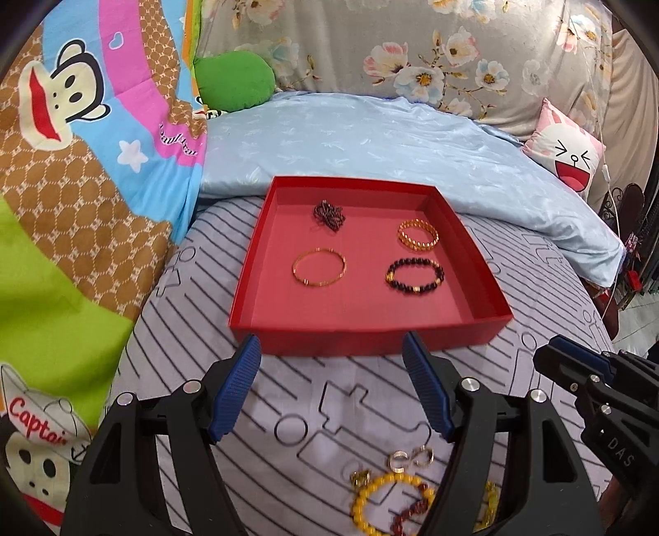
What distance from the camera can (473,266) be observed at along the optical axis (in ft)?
0.828

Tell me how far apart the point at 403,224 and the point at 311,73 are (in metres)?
0.900

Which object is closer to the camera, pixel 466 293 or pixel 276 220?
pixel 466 293

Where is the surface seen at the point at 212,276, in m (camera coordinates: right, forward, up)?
(-0.131, 0.262, -0.009)

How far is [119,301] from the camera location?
0.716ft

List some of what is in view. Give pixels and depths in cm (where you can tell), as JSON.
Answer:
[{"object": "colourful cartoon blanket", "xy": [82, 165]}, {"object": "yellow bead bracelet", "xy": [389, 501]}, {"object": "green cushion", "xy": [233, 81], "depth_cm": 66.5}, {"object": "dark red bracelet", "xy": [412, 513]}, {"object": "black bead bracelet", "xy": [415, 275]}, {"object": "gold chain bracelet", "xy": [417, 235]}]

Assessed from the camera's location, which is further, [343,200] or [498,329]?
[343,200]

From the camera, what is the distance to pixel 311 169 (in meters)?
0.376

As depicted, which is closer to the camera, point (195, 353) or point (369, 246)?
point (195, 353)

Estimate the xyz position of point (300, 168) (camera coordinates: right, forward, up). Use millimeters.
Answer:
(-46, 376, 156)

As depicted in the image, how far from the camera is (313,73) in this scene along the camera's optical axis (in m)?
0.816

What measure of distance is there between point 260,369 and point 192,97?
0.690 m

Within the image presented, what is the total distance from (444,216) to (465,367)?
0.205 m

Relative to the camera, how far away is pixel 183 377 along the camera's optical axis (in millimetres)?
181

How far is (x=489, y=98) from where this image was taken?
2.551 feet

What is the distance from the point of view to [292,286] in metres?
0.261

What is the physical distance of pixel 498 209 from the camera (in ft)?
1.210

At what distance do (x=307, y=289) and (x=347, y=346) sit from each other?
87mm
